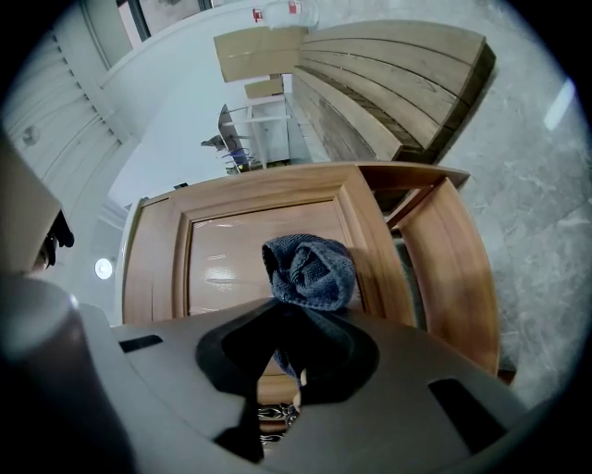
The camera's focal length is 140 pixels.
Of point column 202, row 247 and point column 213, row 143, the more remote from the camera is point column 213, row 143.
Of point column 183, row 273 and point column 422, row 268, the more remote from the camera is point column 422, row 268.
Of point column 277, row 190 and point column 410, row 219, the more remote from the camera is point column 410, row 219.
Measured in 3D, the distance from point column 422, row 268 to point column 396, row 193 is 30 cm.
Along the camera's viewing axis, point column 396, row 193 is 46 cm out.
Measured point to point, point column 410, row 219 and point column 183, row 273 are 54 cm apart.
